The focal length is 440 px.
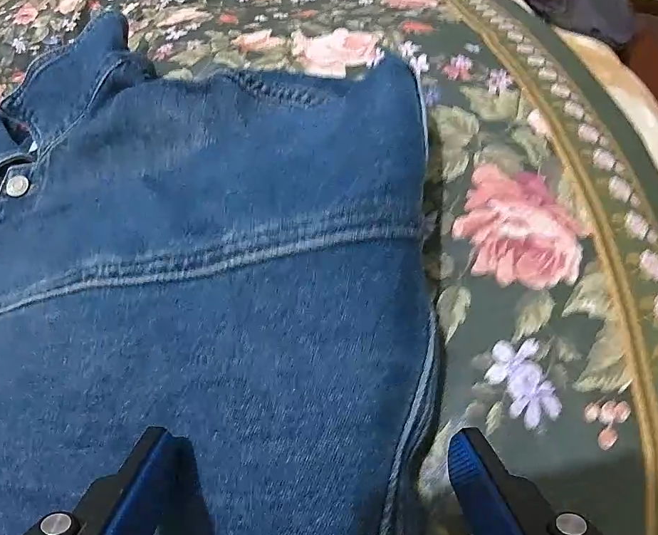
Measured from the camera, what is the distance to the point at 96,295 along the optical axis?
0.485 feet

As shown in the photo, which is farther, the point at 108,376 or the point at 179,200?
the point at 179,200

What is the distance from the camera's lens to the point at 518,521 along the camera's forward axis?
0.222 feet

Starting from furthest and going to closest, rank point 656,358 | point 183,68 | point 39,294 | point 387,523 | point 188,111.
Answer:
1. point 183,68
2. point 188,111
3. point 39,294
4. point 656,358
5. point 387,523

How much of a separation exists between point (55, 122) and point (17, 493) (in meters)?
0.241

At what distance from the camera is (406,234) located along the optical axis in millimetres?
137

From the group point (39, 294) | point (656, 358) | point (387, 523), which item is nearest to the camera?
point (387, 523)

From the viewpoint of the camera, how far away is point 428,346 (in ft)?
0.423

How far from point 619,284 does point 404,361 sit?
0.296 ft

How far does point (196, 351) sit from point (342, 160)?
0.273ft

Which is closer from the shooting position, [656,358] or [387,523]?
[387,523]

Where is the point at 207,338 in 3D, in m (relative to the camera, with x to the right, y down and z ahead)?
(-0.036, 0.021, 0.127)

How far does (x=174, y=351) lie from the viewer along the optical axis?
0.417ft

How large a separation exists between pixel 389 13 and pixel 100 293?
0.975ft

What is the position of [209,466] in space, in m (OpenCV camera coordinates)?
(-0.032, 0.052, 0.105)

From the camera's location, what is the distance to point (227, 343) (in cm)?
12.5

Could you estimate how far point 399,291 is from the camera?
0.129 m

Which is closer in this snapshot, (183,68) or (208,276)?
(208,276)

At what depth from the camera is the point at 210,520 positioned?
0.315ft

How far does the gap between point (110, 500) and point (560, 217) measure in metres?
0.174

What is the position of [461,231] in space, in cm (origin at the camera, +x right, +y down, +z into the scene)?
(5.2, -1.5, 16.6)

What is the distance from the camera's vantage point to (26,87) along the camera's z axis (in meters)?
0.253

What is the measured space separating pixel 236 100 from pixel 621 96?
0.746 ft
